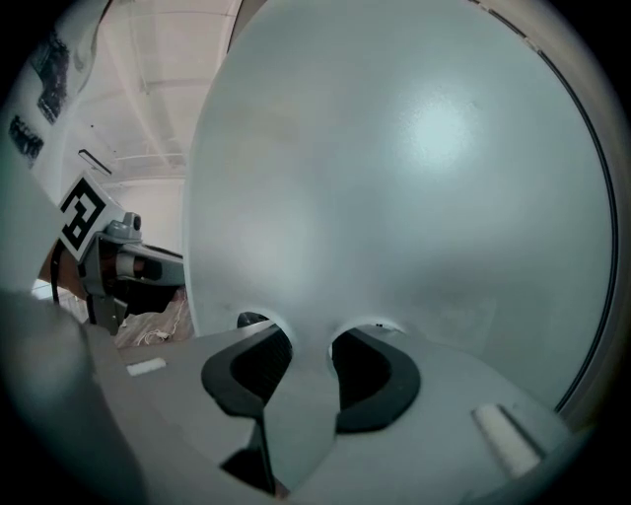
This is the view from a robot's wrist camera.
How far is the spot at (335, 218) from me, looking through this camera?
Approximately 99 mm.

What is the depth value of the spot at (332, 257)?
Approximately 101 mm.

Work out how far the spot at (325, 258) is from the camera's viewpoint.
Approximately 101 mm.

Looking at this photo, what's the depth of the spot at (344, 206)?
Approximately 98 mm.

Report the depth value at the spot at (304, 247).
Approximately 102 mm.

